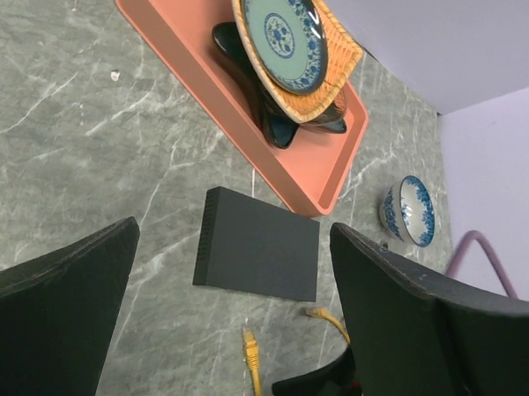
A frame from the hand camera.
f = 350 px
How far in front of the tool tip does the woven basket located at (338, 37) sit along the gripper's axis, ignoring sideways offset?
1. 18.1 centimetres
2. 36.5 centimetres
2. 36.5 centimetres
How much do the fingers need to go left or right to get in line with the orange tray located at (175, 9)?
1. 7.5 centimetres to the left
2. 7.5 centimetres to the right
1. 7.5 centimetres to the left
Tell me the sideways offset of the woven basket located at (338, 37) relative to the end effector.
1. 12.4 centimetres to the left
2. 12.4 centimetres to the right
2. 12.4 centimetres to the right
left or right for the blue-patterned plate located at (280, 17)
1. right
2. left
1. right
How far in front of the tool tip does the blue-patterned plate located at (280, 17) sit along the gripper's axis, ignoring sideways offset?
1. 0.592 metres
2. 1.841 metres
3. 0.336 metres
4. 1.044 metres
3. 0.336 metres
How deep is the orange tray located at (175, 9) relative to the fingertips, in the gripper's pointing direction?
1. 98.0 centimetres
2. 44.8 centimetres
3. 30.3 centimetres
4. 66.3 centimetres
3. 30.3 centimetres
